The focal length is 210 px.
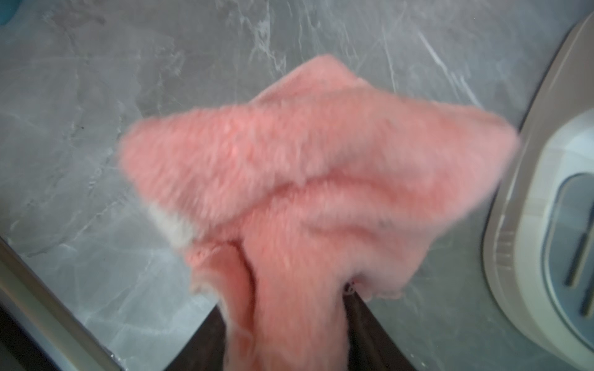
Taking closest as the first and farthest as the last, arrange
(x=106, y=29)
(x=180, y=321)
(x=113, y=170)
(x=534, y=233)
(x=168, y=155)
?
(x=168, y=155)
(x=534, y=233)
(x=180, y=321)
(x=113, y=170)
(x=106, y=29)

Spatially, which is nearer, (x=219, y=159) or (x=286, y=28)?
(x=219, y=159)

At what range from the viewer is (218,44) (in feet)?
0.537

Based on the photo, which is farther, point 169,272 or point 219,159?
point 169,272

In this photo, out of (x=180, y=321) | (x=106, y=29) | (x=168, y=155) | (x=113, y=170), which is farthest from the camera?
(x=106, y=29)

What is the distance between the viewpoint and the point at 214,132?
2.44 inches

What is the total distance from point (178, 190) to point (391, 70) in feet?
0.504

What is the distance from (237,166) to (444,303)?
139 mm

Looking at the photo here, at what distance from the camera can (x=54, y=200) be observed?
156mm

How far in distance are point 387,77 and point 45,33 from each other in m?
0.293

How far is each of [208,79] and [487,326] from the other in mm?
232

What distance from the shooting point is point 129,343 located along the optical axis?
134mm

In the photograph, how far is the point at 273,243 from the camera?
2.91 inches

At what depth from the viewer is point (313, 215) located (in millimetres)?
72

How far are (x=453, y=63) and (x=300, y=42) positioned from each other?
10.7 centimetres

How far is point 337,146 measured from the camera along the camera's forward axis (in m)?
0.067

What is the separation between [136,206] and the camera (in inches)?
5.84

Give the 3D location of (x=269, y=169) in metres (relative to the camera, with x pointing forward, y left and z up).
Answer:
(0.066, 0.006, 0.004)

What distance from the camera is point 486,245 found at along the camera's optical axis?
0.385ft

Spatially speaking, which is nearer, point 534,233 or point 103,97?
point 534,233

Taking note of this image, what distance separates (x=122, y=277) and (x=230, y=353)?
0.374ft

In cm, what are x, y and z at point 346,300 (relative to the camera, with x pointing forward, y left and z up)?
(8.0, -2.2, -4.2)

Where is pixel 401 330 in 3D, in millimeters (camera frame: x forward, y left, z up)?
(121, -65, -81)
